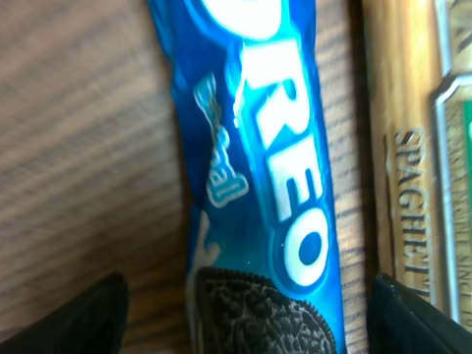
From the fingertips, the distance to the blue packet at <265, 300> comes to 25mm.
